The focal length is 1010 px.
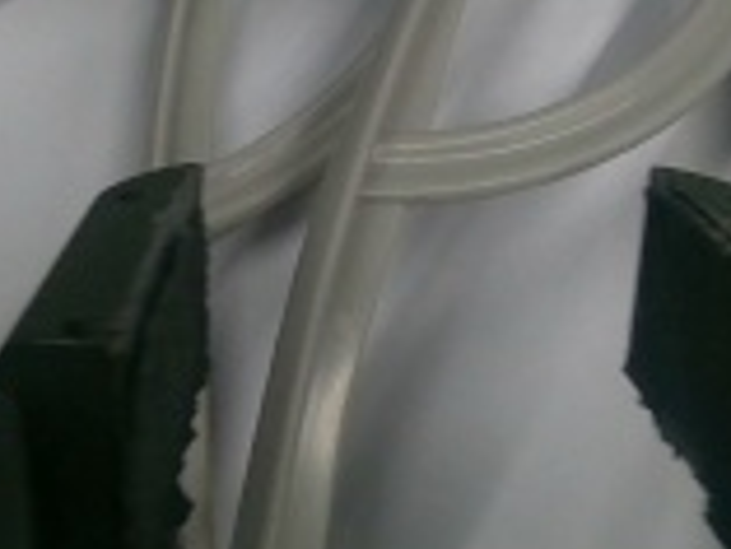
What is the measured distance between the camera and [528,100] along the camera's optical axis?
16.4cm

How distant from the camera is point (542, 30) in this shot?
169 millimetres

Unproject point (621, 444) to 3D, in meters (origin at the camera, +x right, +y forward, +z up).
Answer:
(0.035, 0.141, -0.023)

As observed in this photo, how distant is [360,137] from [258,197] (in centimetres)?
2.9

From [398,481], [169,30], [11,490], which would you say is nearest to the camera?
[11,490]

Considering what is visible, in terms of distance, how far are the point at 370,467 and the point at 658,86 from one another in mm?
64

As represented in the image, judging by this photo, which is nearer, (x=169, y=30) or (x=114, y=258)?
(x=114, y=258)

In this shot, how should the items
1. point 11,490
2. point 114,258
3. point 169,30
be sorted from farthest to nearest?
point 169,30, point 114,258, point 11,490

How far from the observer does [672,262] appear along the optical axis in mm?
93

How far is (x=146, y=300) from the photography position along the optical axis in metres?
0.08

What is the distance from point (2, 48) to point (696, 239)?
120 millimetres

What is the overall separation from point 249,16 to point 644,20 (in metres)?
0.07

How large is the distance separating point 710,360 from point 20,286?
0.322ft

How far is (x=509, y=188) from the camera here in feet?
0.41

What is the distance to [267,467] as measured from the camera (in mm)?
109

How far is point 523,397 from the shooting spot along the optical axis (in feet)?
0.47

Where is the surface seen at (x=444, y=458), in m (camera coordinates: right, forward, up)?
(0.011, 0.139, -0.024)

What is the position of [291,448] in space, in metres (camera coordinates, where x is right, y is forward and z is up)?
(-0.008, 0.109, -0.018)

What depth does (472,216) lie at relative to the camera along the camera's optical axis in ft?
0.51

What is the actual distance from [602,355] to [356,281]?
4.6cm

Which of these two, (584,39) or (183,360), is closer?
(183,360)

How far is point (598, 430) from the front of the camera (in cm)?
14.2

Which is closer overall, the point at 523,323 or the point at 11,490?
the point at 11,490
